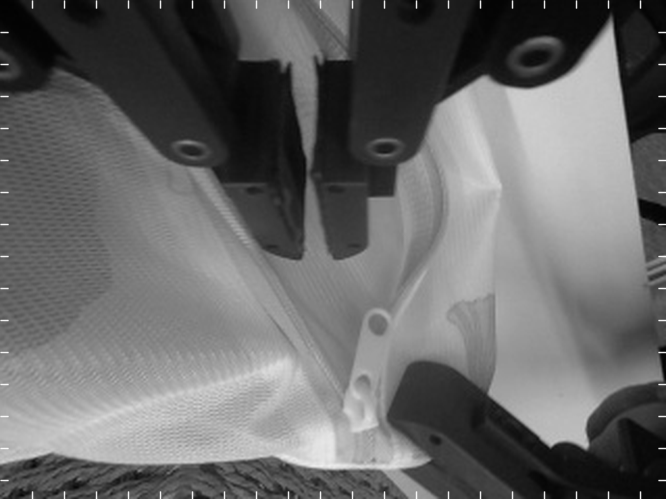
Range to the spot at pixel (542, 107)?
Somewhere near 15.2 cm.
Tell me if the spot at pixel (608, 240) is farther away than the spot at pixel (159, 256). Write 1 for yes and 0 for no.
1
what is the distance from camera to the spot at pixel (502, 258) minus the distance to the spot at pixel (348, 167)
11.8 cm farther.
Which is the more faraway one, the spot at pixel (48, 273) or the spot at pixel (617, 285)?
The spot at pixel (617, 285) lies farther out.
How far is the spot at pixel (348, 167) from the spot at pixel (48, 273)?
About 5.3 cm.
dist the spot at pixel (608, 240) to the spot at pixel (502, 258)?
It's about 4.6 cm.
